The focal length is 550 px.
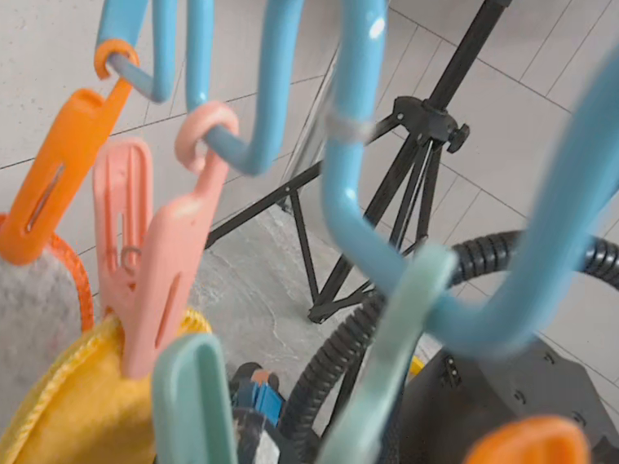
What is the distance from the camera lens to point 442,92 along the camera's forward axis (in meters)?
0.551

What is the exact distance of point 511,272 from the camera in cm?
7.6

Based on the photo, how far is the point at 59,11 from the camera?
0.357 metres

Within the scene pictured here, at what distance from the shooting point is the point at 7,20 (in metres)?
0.327

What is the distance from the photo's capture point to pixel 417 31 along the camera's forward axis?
791 millimetres

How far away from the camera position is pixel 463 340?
8.0 centimetres

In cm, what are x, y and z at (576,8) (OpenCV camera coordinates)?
(30.8, -24.0, 71.0)

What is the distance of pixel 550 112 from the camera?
75.6 centimetres

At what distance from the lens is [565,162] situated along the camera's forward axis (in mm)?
66

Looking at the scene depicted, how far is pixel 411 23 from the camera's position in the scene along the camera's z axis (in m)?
0.792
